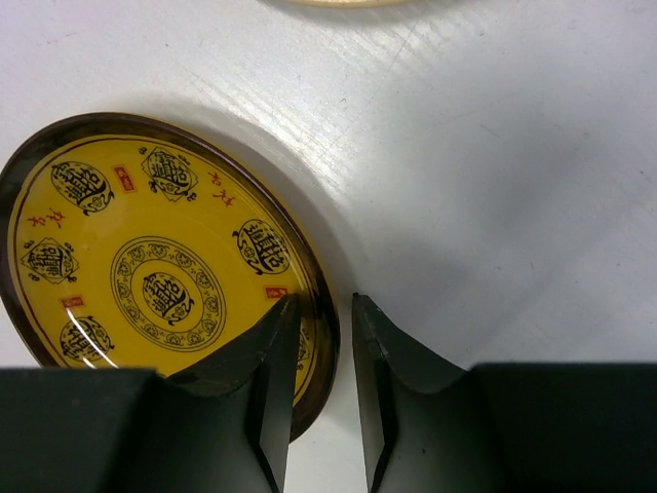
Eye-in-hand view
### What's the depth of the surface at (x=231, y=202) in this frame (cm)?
13.7 cm from the camera.

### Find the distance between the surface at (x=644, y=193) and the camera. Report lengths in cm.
11.2 cm from the camera.

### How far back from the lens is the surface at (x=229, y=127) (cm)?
13.6 cm, roughly.

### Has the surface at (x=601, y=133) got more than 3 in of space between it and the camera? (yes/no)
yes

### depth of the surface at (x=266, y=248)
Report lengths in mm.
I'd estimate 140 mm.

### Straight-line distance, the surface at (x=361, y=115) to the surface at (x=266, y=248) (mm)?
Roughly 54 mm.

